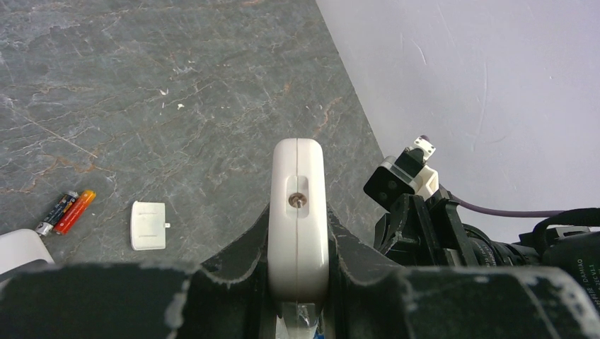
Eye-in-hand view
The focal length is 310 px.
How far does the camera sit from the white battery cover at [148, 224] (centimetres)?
I'd say 31.3 cm.

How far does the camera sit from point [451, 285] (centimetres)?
I'd say 3.3 cm.

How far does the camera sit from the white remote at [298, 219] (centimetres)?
I'd say 8.7 cm.

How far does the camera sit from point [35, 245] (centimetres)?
I'd say 23.4 cm.

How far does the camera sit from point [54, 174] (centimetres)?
I'd say 26.9 cm.

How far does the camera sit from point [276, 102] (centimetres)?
I'd say 53.2 cm.

